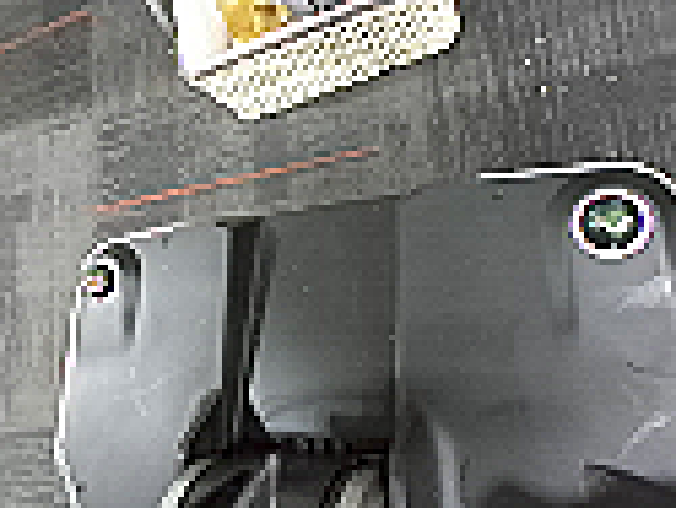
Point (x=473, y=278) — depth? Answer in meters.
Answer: 0.400
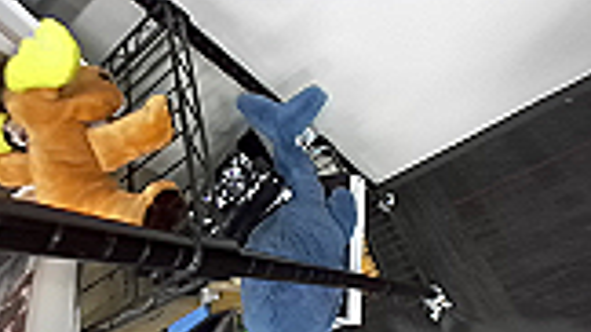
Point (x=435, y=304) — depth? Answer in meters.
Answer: 0.942
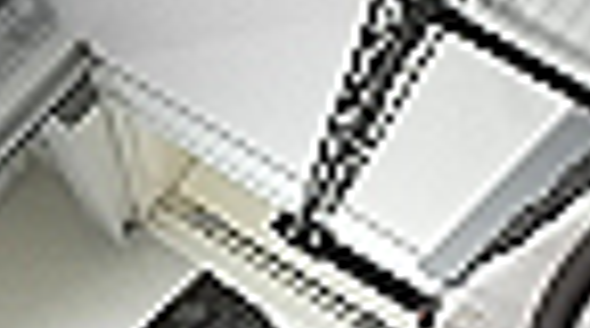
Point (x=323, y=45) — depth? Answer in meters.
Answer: 1.124
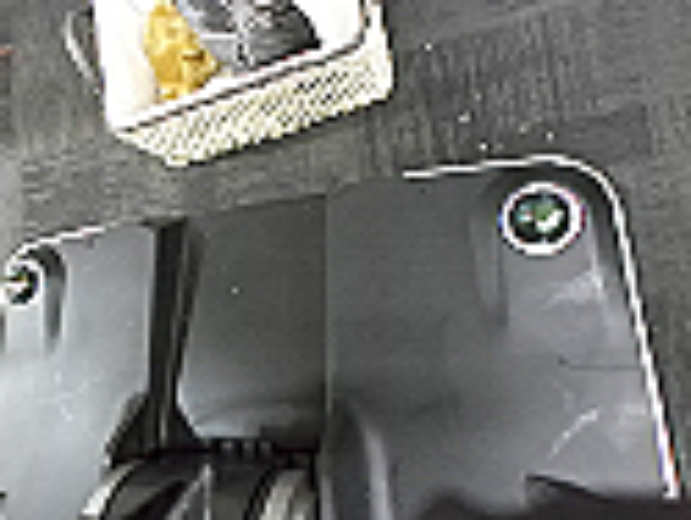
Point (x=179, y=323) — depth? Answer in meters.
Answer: 0.488
